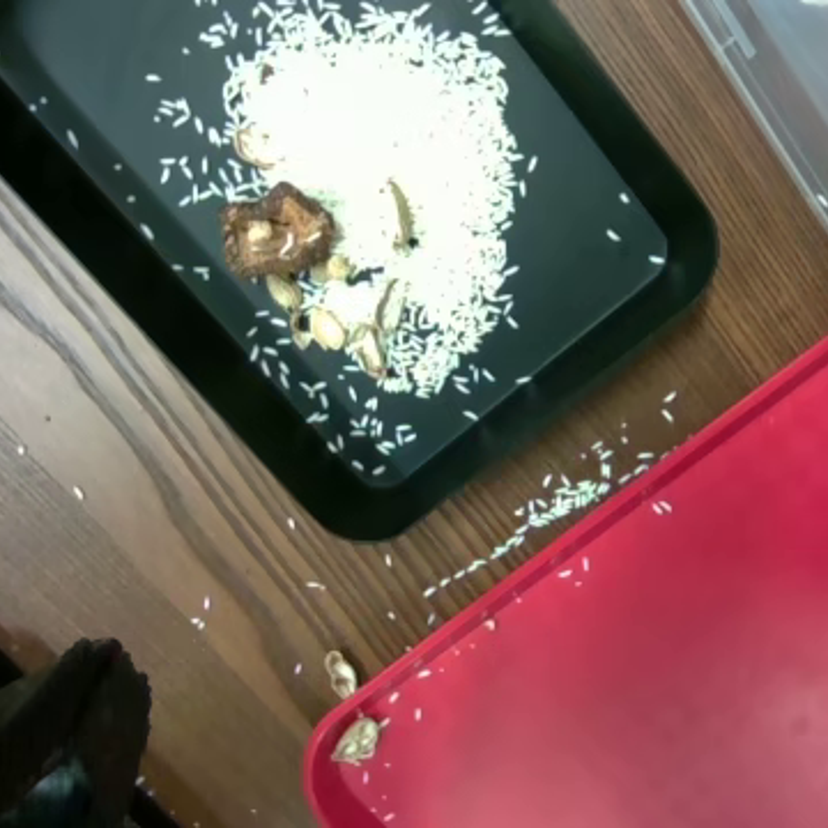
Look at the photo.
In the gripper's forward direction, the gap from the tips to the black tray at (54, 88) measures 10 inches.
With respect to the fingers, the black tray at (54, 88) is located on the left.
